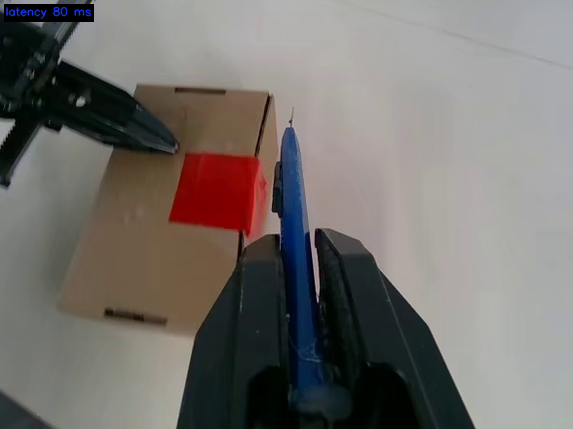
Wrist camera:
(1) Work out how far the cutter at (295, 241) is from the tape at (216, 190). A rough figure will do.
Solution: 5 in
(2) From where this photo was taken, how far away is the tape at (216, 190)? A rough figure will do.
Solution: 8 in
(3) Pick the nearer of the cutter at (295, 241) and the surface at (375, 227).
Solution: The cutter at (295, 241)
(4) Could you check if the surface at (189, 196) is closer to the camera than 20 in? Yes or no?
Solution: Yes
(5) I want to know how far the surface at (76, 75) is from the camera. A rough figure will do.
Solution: 7 in
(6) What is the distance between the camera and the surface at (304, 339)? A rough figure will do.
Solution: 3 in
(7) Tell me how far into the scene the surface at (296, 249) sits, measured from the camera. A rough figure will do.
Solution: 3 in
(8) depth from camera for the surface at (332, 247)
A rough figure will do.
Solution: 3 in
